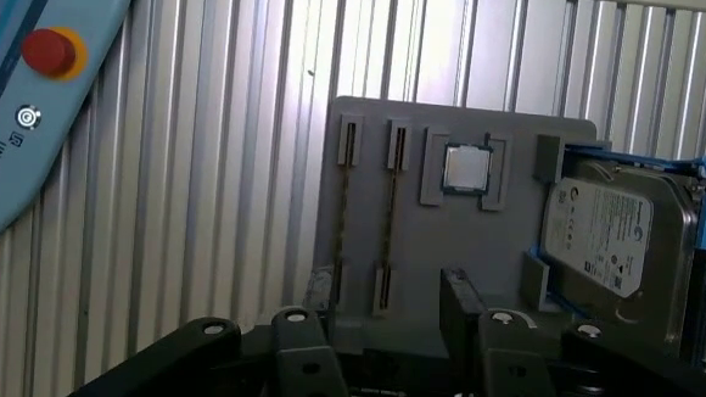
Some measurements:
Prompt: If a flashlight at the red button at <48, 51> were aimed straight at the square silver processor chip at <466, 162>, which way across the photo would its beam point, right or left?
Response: right

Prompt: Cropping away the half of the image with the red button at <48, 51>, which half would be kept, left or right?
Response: right

